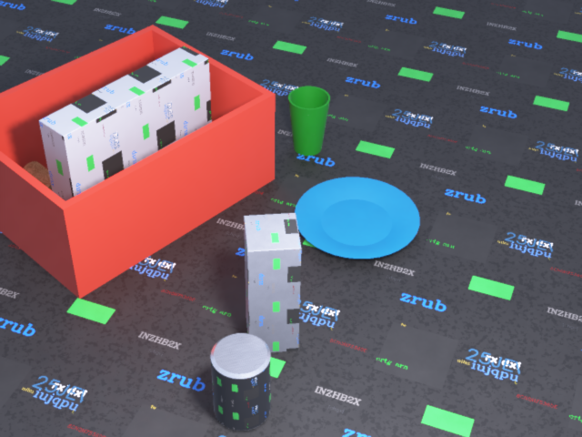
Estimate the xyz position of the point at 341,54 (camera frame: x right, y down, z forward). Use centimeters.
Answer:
(10.1, -32.8, 193.5)

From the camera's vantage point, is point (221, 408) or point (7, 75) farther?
point (7, 75)

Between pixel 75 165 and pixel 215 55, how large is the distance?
58.8cm

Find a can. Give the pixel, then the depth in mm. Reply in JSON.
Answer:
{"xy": [241, 381], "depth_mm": 1168}

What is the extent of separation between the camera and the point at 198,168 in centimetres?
146.8

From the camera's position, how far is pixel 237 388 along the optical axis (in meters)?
1.177

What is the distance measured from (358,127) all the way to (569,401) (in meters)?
0.663

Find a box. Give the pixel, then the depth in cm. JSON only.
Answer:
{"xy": [273, 279], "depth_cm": 124.6}

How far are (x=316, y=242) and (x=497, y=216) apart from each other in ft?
1.013

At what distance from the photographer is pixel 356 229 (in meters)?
1.528

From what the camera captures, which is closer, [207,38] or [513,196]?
[513,196]

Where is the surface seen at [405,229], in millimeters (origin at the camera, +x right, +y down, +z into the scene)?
(179, 18, 1517)

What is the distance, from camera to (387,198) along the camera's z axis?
1.577 metres

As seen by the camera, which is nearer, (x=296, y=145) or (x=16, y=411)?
(x=16, y=411)

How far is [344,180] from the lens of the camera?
1.603m

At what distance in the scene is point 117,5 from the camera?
2074mm

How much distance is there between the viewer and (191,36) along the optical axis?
6.490 feet

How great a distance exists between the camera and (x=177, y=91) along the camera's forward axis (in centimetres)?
151.9

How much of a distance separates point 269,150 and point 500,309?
1.484 ft
